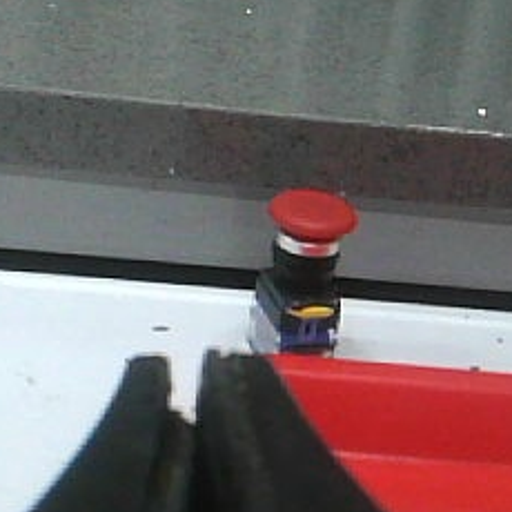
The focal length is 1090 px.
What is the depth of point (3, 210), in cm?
54.0
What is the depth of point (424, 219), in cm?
54.8
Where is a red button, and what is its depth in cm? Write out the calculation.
Position in the image: (308, 212)
Opposite edges: (272, 215), (357, 215)
Size in pixels = 357 - 272 = 85 px
True size ≈ 3.6 cm
Distance from the camera = focal length × true size / size in pixels = 1090 × 3.6 / 85 = 46.2 cm
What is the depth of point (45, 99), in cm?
51.2
